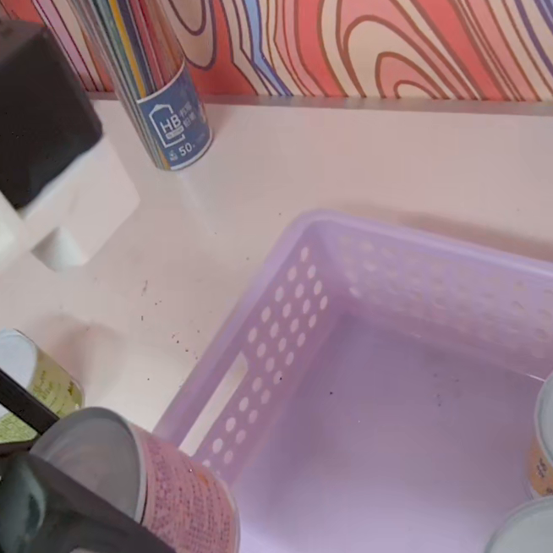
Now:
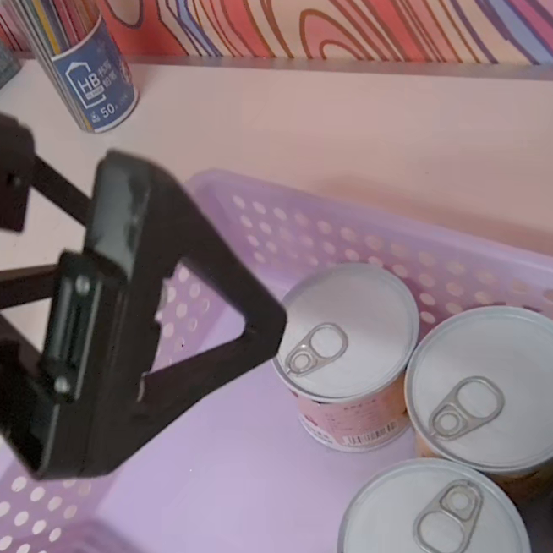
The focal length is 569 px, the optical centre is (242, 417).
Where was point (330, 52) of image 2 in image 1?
[404, 91]
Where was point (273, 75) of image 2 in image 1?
[346, 114]
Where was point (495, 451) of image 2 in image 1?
out of view
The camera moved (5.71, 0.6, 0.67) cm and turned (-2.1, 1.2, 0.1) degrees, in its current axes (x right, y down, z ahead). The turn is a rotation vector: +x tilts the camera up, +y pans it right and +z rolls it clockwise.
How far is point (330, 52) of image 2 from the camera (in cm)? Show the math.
In image 1: (404, 91)
Lens distortion: small, but non-square pixels can throw off triangulation
Depth by eye ≈ 48.9 cm
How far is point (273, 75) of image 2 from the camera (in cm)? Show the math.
In image 1: (346, 114)
Lens distortion: small, but non-square pixels can throw off triangulation
Depth by eye ≈ 49.4 cm
